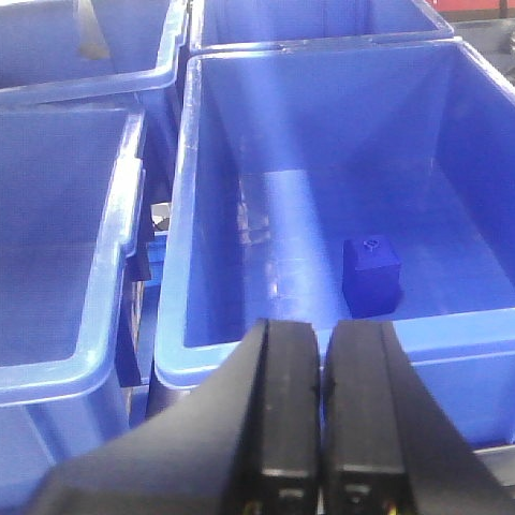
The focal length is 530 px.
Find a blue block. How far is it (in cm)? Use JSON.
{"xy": [371, 292], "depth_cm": 51.5}
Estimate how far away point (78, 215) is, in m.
0.606
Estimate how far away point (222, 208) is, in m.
0.609
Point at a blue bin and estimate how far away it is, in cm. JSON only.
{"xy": [59, 190], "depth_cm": 58.5}
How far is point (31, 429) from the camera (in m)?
0.321
